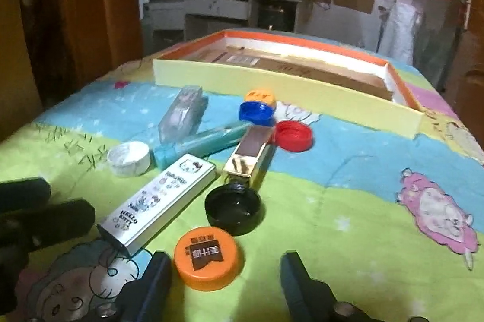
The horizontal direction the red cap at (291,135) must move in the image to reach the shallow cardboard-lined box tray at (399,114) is right.
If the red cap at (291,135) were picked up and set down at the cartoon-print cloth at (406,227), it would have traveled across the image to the right.
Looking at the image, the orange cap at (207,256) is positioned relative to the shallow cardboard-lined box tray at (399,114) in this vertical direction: down.
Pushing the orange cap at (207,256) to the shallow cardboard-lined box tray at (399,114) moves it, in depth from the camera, farther
